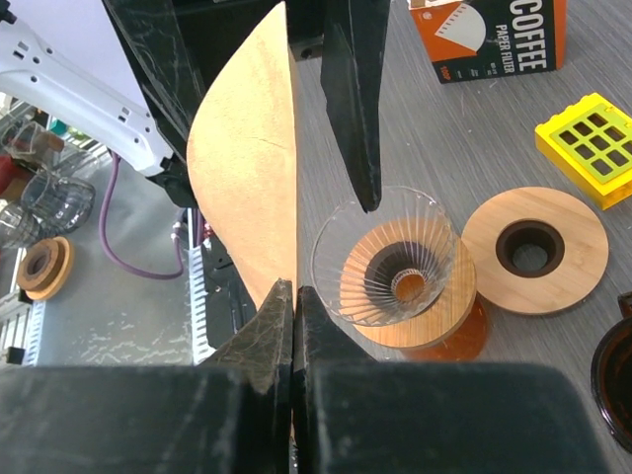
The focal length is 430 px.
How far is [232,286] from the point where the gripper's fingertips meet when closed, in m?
0.436

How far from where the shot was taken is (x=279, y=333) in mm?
97

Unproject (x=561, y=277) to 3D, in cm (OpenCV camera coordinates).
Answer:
(21.1, 3.5, 37.2)

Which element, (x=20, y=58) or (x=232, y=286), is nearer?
(x=20, y=58)

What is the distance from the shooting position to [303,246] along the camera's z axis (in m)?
0.550

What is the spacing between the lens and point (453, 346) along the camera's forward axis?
39.1 centimetres

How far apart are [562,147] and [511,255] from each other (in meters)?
0.113

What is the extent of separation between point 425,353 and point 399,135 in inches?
11.07

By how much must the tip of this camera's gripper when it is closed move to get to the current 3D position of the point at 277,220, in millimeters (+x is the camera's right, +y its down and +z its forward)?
(-5, -25, -8)

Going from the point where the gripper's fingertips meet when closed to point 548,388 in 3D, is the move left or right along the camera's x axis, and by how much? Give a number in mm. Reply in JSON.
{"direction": "right", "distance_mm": 26}

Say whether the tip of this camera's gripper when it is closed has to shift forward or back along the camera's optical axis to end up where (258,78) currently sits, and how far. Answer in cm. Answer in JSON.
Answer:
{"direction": "back", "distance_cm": 1.8}

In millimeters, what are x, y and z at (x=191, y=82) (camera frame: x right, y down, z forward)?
(-44, -54, 148)

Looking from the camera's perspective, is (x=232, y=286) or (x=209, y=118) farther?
(x=232, y=286)

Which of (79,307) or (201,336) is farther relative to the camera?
(79,307)

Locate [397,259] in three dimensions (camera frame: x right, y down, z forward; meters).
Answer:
(0.062, 0.017, 0.327)

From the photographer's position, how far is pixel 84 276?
73.7cm

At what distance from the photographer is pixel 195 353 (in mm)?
553

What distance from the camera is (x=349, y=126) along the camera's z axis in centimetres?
17.6

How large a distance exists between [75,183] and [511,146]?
74.1 centimetres

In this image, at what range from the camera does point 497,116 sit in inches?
19.53

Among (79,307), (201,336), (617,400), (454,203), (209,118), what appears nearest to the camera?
(209,118)

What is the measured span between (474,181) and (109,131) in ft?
1.326

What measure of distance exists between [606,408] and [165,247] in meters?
0.589

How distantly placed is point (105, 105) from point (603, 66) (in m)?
0.534

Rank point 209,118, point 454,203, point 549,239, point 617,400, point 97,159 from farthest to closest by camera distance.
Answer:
1. point 97,159
2. point 454,203
3. point 549,239
4. point 617,400
5. point 209,118

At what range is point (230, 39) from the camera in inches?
7.02

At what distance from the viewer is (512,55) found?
1.561 feet
